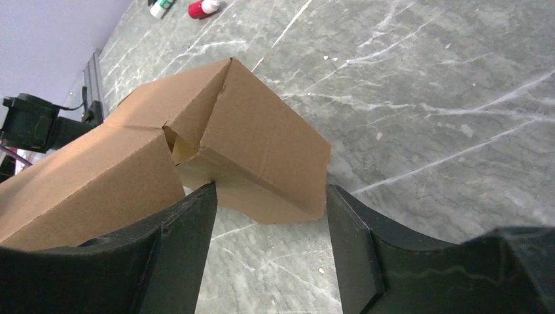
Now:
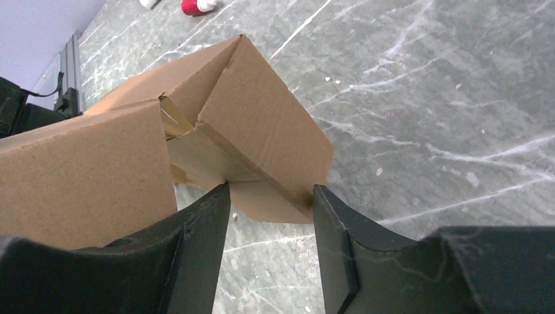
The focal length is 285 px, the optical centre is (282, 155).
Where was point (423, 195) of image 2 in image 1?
[421, 151]
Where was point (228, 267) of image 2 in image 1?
[246, 242]
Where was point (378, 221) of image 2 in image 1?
[381, 182]
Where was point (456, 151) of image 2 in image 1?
[450, 106]
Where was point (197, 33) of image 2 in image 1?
[204, 34]
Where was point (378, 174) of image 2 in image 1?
[378, 138]
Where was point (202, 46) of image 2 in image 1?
[209, 45]
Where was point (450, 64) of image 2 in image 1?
[439, 26]
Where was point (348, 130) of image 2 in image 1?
[348, 102]
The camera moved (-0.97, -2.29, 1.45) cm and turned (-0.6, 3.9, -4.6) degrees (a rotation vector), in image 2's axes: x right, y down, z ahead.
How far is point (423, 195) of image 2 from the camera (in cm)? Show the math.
Match in image 1: (421, 151)
Lens distortion: small
Corrected for the turn = (421, 151) rotated by (0.6, -3.9, 4.6) degrees = (398, 158)
Disparity in y = 158 - 195 = -37 px
Pixels from centre = 158 - 155 = 3 px
Depth = (focal length * move down - pixels from centre * move ahead) / disparity = (285 * (-2.29) - 3 * 1.45) / (-37) = (-652.65 - 4.35) / (-37) = -657 / (-37) = 17.8 cm
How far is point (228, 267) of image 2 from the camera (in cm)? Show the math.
Match in image 1: (246, 242)
Lens distortion: small
Corrected for the turn = (246, 242) rotated by (0.6, -3.9, 4.6) degrees = (219, 236)
Disparity in y = 236 - 267 = -31 px
Pixels from centre = 236 - 155 = 81 px
Depth = (focal length * move down - pixels from centre * move ahead) / disparity = (285 * (-2.29) - 81 * 1.45) / (-31) = (-652.65 - 117.45) / (-31) = -770.1 / (-31) = 24.8 cm
